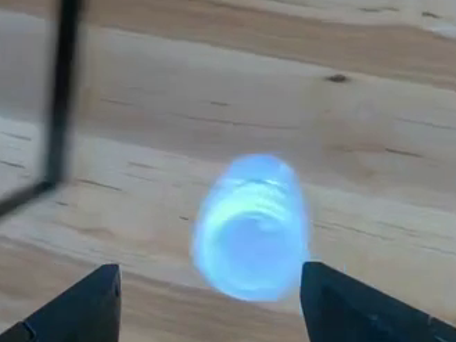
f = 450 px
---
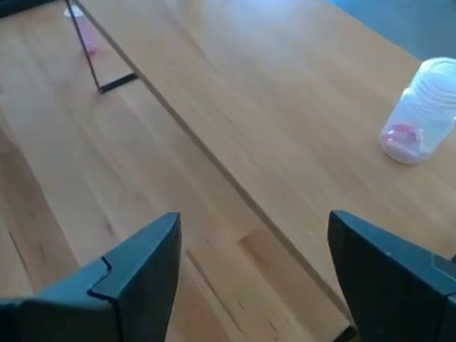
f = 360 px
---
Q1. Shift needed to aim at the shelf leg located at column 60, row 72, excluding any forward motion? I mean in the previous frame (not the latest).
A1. Left: 5.9 cm, up: 4.1 cm.

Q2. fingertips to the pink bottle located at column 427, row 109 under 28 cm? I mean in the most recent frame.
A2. Yes.

